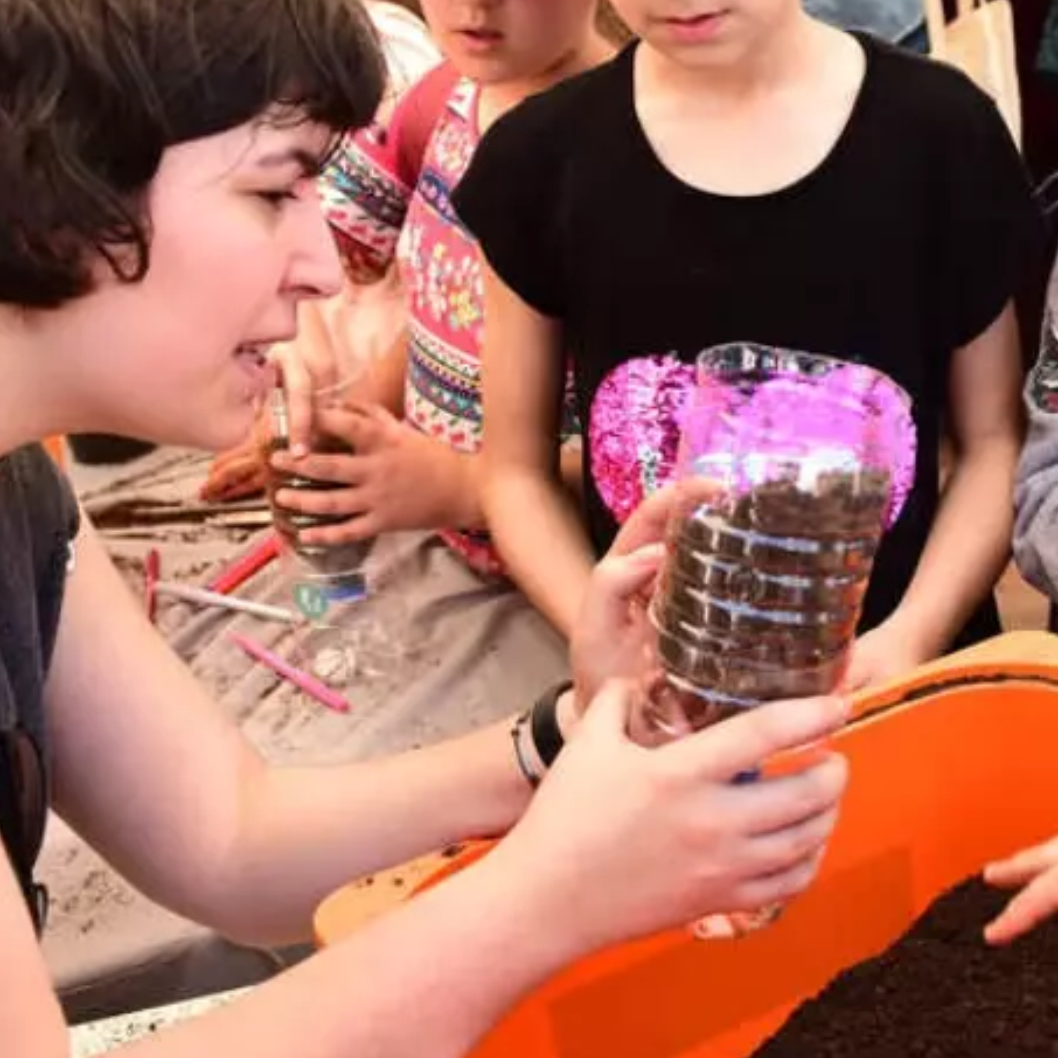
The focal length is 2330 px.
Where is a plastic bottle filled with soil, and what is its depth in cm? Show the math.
Position in the image: (774, 531)
Edge pixels: (713, 720), (825, 356)
Size in pixels = sqrt((825 - 713)^2 + (720 - 356)^2) = 381 px
Real size: about 16.4 cm
Distance = focal length * real size / size in pixels = 2330 * 16.4 / 381 = 100.3 cm
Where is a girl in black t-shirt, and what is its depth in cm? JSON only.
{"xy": [734, 150], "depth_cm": 142.6}
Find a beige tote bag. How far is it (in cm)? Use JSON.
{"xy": [972, 24], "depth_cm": 230.7}
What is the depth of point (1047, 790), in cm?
117.2
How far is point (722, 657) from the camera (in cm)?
100.9
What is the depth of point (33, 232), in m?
0.930
